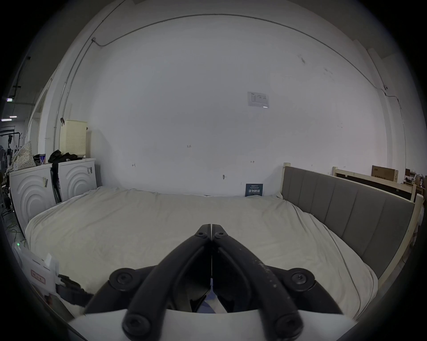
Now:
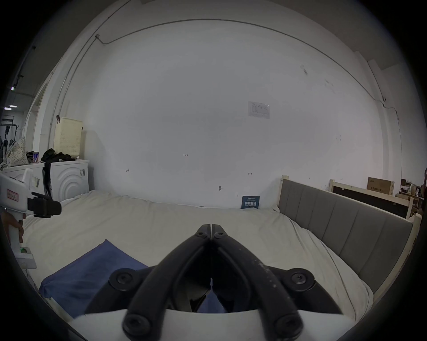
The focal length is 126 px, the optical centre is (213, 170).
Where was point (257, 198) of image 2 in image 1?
[261, 185]
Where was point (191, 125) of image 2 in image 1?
[193, 118]
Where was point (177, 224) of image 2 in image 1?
[183, 211]
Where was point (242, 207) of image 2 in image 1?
[246, 195]
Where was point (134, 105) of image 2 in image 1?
[136, 102]
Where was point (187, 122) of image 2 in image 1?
[188, 115]
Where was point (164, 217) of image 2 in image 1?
[171, 206]
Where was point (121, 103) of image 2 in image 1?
[124, 101]
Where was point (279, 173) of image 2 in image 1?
[281, 161]
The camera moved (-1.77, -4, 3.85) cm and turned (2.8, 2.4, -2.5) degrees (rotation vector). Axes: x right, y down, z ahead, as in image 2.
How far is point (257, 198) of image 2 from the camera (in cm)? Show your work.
In image 1: (261, 185)
Lens distortion: small
Corrected for the turn = (261, 185) rotated by (-2.8, -2.4, 2.5) degrees = (255, 193)
Parallax in y = 193 − 198 = -5 px, too small to triangulate
Depth ≈ 117.6 cm
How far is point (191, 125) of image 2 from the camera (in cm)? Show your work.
In image 1: (193, 118)
Lens distortion: small
Corrected for the turn = (193, 118) rotated by (-2.8, -2.4, 2.5) degrees = (190, 124)
Parallax in x = 190 − 191 = -1 px, too small to triangulate
Depth ≈ 111.0 cm
